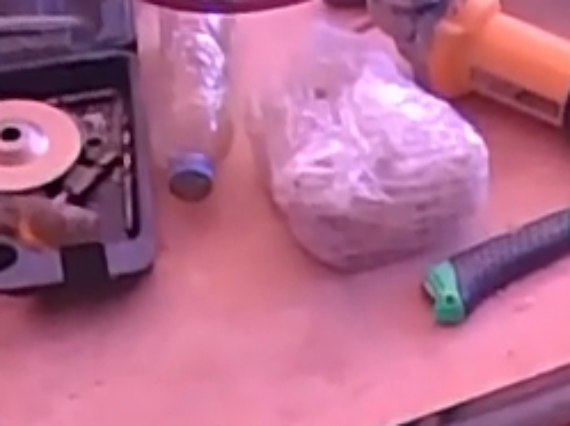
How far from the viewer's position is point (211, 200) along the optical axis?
86.1cm

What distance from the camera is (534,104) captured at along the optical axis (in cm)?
91.6

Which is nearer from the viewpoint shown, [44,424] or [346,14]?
[44,424]

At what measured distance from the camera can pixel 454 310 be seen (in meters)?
0.804

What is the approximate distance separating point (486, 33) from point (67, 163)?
0.308 meters

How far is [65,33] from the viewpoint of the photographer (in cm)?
98.3

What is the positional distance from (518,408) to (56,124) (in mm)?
377

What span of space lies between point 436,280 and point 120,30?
31.1 centimetres

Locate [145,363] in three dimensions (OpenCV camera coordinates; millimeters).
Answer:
(-86, 93, 795)

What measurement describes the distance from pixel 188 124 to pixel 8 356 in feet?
0.667

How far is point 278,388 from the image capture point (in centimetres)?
79.2

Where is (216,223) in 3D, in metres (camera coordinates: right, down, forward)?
(-0.045, 0.007, 0.856)

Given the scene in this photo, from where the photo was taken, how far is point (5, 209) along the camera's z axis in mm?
830

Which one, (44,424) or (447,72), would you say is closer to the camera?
(44,424)

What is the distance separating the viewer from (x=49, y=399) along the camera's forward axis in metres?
0.785

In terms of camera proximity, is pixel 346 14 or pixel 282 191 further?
pixel 346 14

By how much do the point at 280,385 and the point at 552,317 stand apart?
0.179 meters

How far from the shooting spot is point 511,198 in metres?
0.877

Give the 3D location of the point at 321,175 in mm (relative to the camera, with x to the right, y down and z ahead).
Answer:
(23, -24, 834)

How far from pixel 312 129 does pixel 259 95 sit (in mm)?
49

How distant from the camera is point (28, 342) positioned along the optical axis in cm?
80.3
